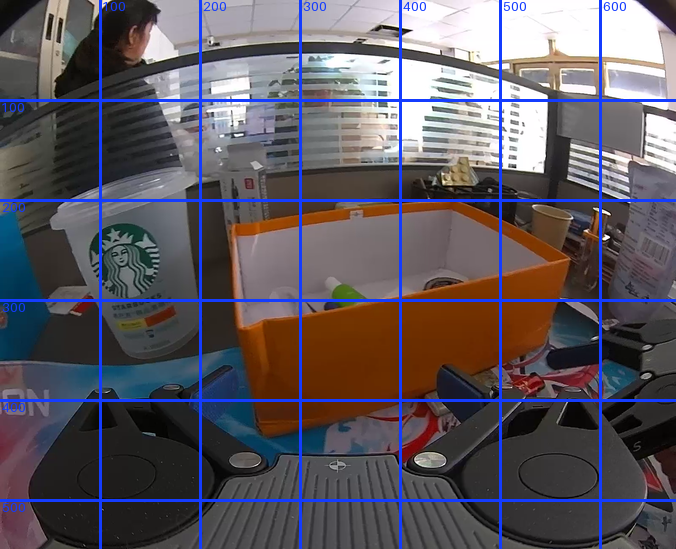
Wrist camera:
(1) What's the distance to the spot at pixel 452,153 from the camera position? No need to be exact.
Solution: 53 cm
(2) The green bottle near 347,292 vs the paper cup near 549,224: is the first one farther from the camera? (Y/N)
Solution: N
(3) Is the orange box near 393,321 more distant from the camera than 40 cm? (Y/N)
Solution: N
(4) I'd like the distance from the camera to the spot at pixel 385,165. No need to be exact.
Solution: 51 cm
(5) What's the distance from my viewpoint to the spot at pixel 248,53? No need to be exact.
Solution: 37 cm
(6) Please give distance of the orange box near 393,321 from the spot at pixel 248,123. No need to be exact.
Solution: 40 cm
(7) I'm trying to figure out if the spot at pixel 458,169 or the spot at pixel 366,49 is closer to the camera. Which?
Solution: the spot at pixel 366,49
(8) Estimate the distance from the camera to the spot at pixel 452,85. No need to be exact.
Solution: 46 cm
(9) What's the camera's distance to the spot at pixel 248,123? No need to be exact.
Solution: 42 cm
